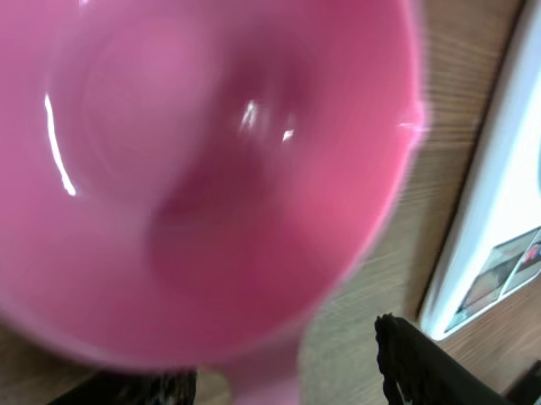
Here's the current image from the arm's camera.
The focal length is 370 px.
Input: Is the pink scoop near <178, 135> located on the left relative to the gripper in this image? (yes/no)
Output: yes
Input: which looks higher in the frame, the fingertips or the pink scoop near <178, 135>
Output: the pink scoop near <178, 135>
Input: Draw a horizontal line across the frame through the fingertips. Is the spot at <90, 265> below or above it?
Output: above
